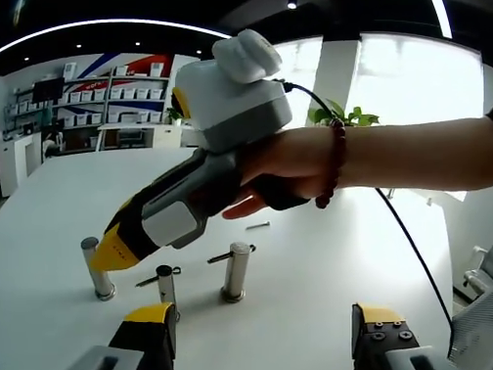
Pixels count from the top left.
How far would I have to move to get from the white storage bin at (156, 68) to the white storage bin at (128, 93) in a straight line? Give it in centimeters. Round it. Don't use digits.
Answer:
ninety-two centimetres
